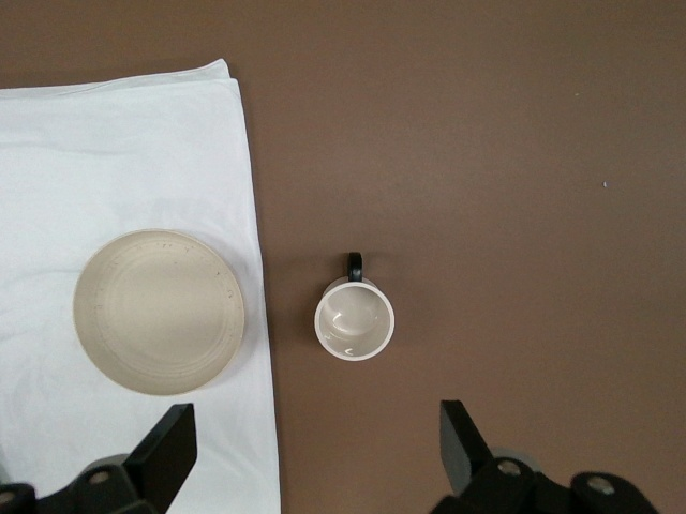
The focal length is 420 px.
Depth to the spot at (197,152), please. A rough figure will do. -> 553 mm
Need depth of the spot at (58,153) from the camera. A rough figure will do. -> 551 mm
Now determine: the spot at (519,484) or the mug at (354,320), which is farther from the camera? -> the mug at (354,320)
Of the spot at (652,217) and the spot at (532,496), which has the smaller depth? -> the spot at (532,496)
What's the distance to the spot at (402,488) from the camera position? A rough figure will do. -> 612 mm
